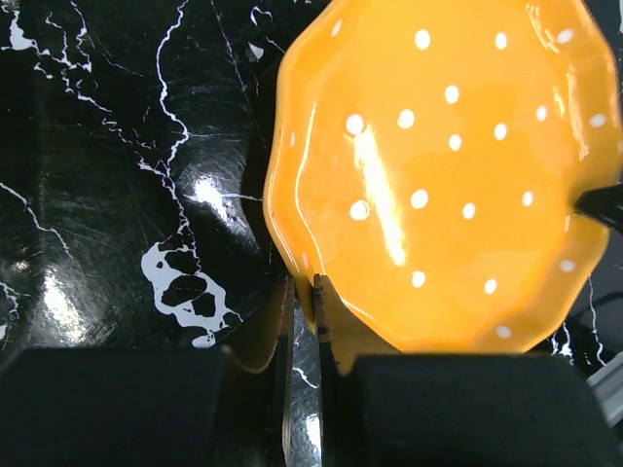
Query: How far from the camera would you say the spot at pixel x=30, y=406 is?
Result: ~31 millimeters
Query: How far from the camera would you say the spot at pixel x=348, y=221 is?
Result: ~163 millimeters
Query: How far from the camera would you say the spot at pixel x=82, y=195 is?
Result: ~132 millimeters
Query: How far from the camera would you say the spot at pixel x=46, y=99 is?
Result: ~125 millimeters
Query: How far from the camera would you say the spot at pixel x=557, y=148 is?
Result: ~200 millimeters
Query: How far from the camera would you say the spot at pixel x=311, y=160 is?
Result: ~153 millimeters
